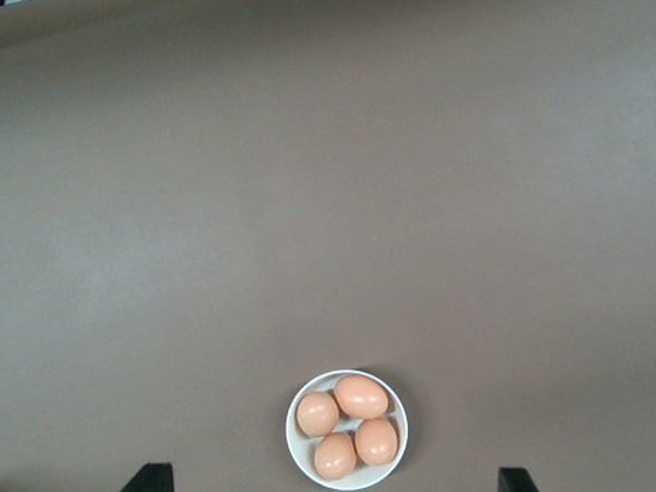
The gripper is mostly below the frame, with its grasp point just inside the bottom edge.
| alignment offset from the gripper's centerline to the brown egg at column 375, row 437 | 1.3 cm to the right, 13.8 cm down |
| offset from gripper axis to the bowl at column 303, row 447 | 6.0 cm to the left, 15.4 cm down |
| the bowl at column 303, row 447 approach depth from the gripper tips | 37.6 cm |
